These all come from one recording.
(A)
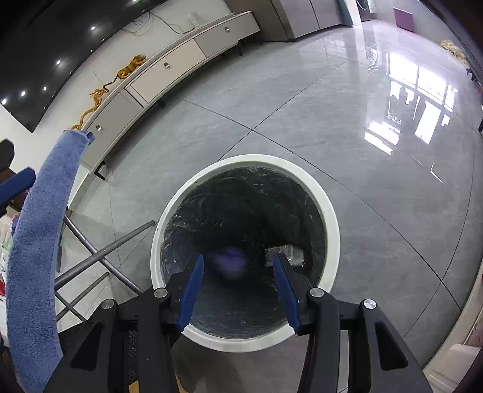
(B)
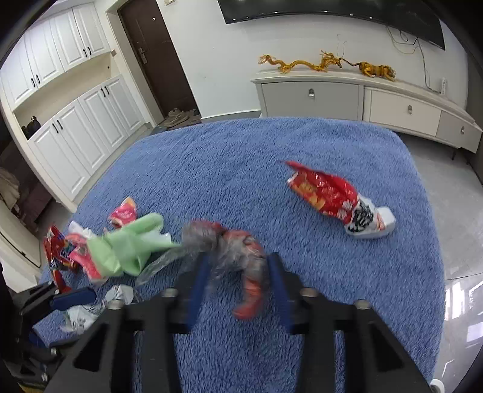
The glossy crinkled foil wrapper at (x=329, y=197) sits 12.7 centimeters from the camera.
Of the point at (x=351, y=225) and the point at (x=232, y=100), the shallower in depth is the point at (x=351, y=225).
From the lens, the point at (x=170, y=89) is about 184.8 centimeters away.
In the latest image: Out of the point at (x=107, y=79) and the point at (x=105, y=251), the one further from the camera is the point at (x=107, y=79).
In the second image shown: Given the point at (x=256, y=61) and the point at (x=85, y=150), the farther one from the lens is the point at (x=85, y=150).
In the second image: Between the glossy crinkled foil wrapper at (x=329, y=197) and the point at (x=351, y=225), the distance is 2.8 centimeters.
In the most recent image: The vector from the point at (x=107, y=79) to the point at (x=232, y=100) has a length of 180.3 centimeters.
